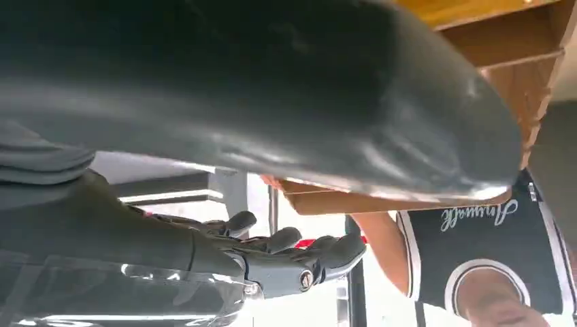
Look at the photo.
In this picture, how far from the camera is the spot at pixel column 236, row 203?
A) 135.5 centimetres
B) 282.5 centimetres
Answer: A)
